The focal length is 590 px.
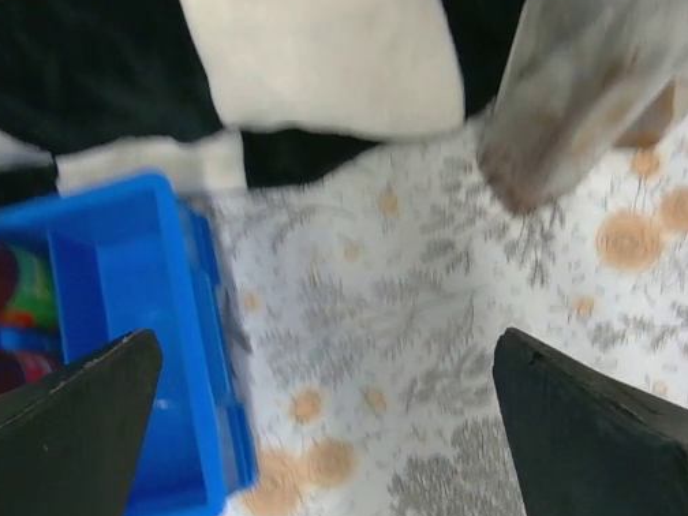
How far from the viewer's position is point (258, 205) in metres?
0.419

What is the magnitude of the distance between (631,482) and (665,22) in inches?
6.89

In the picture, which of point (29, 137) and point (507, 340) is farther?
point (29, 137)

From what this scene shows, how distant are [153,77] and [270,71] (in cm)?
6.9

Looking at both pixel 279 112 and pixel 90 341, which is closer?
pixel 279 112

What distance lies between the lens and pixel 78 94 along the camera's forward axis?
337 mm

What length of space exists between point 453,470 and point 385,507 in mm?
49

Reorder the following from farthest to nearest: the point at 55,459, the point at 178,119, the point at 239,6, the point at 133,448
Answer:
the point at 178,119
the point at 239,6
the point at 133,448
the point at 55,459

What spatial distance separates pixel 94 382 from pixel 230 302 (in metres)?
0.299

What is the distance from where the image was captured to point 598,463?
0.091 m

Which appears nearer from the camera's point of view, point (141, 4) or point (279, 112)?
point (141, 4)

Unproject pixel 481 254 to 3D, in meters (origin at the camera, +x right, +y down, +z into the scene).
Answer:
(0.090, -0.002, 0.393)

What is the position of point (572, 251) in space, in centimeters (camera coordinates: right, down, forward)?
(14.8, -0.4, 38.7)

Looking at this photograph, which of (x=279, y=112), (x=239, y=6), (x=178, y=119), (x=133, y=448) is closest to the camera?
(x=133, y=448)

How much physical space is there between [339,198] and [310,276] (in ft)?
0.190

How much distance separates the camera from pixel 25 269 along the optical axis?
0.342 metres

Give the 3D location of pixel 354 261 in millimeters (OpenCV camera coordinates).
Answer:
(6, 2, 402)

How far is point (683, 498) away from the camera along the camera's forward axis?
69 millimetres

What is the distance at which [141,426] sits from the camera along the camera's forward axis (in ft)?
0.444

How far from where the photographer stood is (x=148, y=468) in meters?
0.386

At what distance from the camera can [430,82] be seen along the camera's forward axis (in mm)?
343

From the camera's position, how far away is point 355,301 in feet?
1.302

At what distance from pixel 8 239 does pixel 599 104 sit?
0.329 meters
